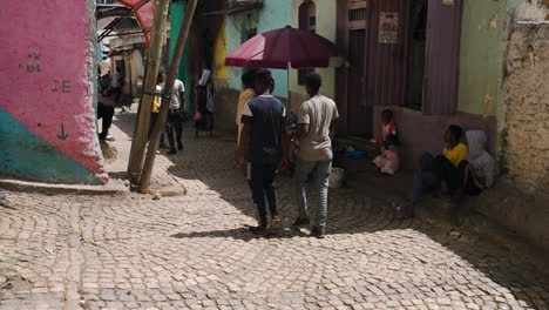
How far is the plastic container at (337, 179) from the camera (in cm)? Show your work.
Edges: (336, 167), (336, 188)
Real size ≈ 29.4 cm
Size in the image = 188 − 167 = 21 px
Focal length ≈ 560 px
Depth = focal length × real size / size in the image = 560 × 29.4 / 21 = 784.0 cm
